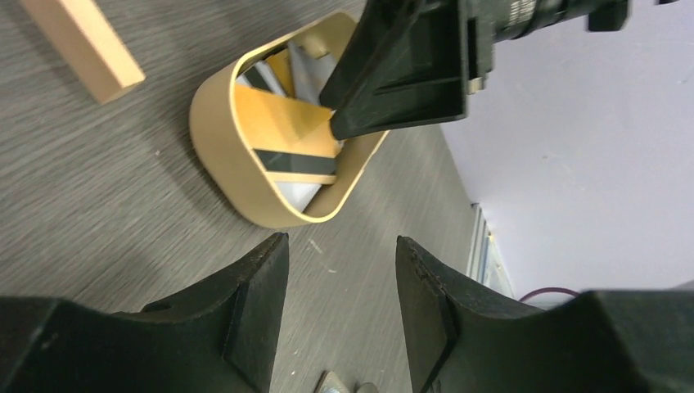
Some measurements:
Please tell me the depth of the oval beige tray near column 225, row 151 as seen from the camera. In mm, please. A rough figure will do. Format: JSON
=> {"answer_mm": 175}
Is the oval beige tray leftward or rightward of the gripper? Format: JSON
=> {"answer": "left"}
